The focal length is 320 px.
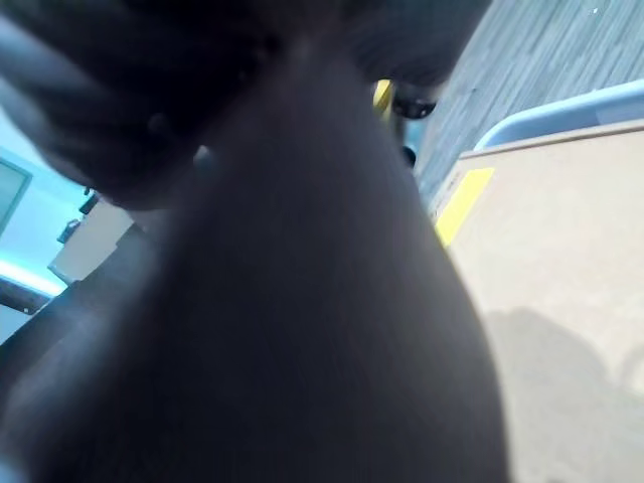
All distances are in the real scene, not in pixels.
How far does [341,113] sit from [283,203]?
0.076 ft

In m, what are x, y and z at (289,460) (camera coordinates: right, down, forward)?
(-0.003, 0.044, 0.070)

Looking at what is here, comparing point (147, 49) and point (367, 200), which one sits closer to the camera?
point (147, 49)

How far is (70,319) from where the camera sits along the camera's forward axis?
0.085m

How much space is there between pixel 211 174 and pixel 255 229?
0.015 metres

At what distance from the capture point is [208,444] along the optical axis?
0.222 feet

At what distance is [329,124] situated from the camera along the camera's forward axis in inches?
2.71

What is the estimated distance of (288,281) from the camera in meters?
0.074

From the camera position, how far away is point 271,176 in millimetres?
70

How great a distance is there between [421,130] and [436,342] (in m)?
0.066

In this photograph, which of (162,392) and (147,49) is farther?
(162,392)

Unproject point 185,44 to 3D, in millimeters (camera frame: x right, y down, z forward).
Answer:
(-17, -31, 46)

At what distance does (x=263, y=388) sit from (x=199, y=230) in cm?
3.8

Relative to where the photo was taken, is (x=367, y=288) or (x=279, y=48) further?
(x=367, y=288)

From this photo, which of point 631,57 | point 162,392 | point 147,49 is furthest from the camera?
point 631,57

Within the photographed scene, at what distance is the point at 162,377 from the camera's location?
0.071 meters

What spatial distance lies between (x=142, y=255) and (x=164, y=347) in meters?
0.024

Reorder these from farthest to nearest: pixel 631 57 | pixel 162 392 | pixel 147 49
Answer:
pixel 631 57, pixel 162 392, pixel 147 49

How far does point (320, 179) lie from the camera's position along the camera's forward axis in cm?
7.4

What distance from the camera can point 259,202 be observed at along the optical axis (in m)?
0.072

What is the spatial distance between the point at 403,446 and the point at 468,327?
6.6cm

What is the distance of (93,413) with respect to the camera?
0.227 ft

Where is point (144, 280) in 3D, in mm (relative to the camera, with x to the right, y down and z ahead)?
(-38, 5, 77)
